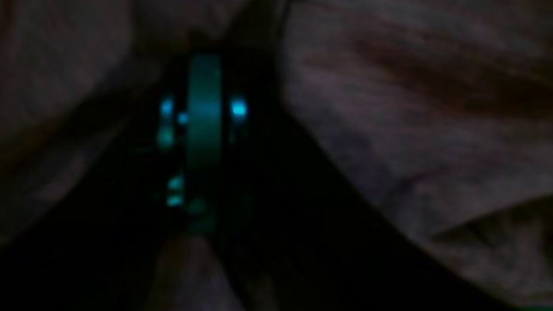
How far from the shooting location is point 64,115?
0.354 ft

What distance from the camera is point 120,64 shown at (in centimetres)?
10.5

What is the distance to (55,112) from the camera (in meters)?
0.107

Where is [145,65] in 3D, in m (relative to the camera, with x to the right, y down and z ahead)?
(-0.036, -0.024, 0.106)

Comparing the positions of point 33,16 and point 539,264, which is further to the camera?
point 539,264

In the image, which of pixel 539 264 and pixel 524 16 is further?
pixel 539 264

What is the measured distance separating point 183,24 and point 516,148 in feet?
0.314

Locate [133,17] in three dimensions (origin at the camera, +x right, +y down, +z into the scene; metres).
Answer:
(-0.037, -0.035, 0.099)

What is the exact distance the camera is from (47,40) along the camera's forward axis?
10.0 centimetres

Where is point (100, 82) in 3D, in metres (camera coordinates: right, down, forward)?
(-0.049, -0.020, 0.106)

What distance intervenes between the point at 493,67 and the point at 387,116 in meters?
0.027

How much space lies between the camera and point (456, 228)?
135 mm

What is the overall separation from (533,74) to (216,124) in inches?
3.18

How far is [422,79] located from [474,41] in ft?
0.046

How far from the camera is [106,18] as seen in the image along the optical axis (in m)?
0.098

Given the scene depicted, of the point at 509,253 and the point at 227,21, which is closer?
the point at 227,21

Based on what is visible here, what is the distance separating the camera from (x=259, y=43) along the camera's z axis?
0.338ft

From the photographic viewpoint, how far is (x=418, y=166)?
0.123 meters

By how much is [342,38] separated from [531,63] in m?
0.046

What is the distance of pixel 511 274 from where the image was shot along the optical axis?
5.56 inches

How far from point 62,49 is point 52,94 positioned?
13 millimetres
